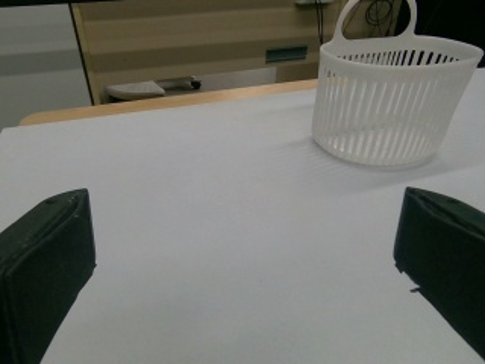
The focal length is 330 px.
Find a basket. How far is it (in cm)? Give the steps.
Pixel: (390, 107)
Edges: (319, 52), (452, 115)
Size in pixels = √((452 − 319)² + (115 − 52)²) = 147 px
Real size ≈ 12.9 cm
Distance = focal length × real size ÷ size in pixels = 330 × 12.9 ÷ 147 = 29.0 cm
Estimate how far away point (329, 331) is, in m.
0.176
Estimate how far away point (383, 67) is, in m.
0.249
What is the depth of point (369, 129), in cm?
28.3
